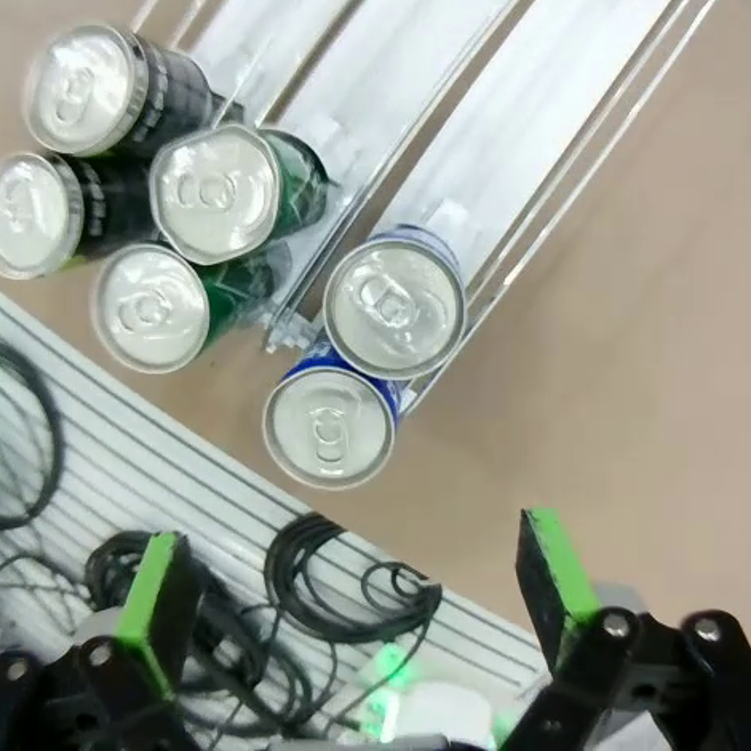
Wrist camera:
(1) Were the can rack at 596,47 exchanged with an item placed at the very middle of the picture, in which direction, left or right, would the can rack at 596,47 be carried?
Solution: left
(2) If arms enter from the left and right edges of the photo and the nearer arm always does the grasp, should the right arm take the can rack at 596,47?
Solution: yes
